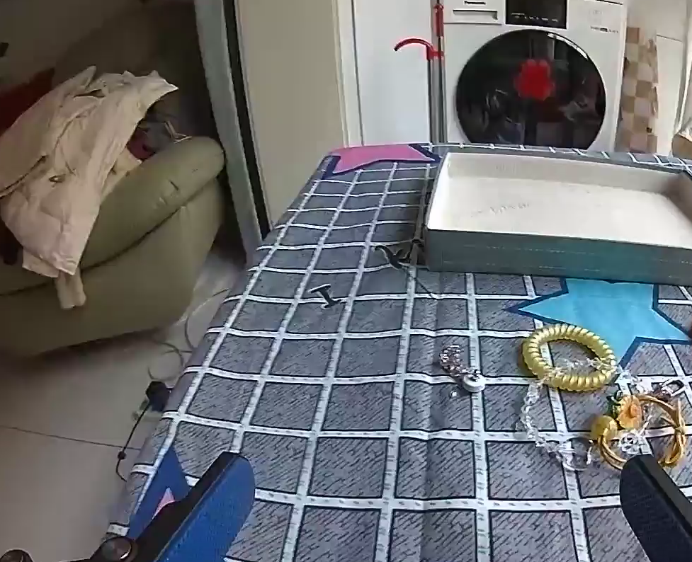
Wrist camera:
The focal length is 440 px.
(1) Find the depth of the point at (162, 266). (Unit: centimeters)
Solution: Around 100.4 centimeters.
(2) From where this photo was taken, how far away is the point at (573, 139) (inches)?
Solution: Close to 49.4 inches.
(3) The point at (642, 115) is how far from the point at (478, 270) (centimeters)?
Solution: Just about 140.3 centimeters.
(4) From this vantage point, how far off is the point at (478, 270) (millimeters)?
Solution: About 315 millimeters from the camera.
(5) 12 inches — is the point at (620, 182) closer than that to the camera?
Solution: no
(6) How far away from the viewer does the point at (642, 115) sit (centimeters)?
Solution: Maybe 120.1 centimeters.
